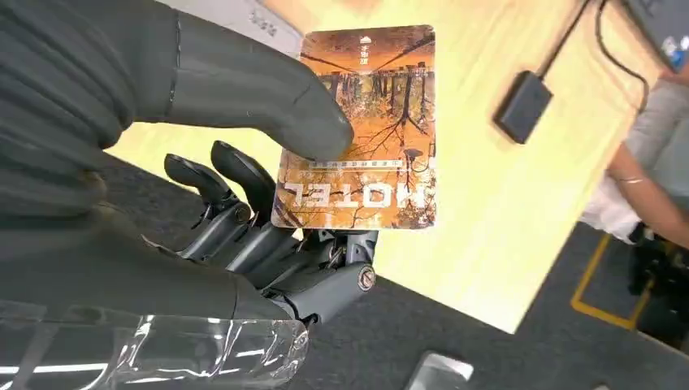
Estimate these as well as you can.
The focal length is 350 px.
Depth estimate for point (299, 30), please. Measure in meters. approximately 0.316 metres
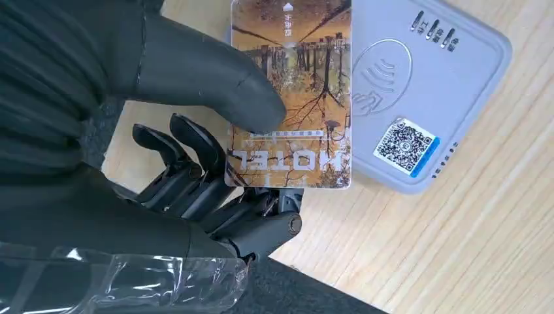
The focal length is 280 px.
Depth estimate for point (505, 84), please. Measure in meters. approximately 0.153 metres
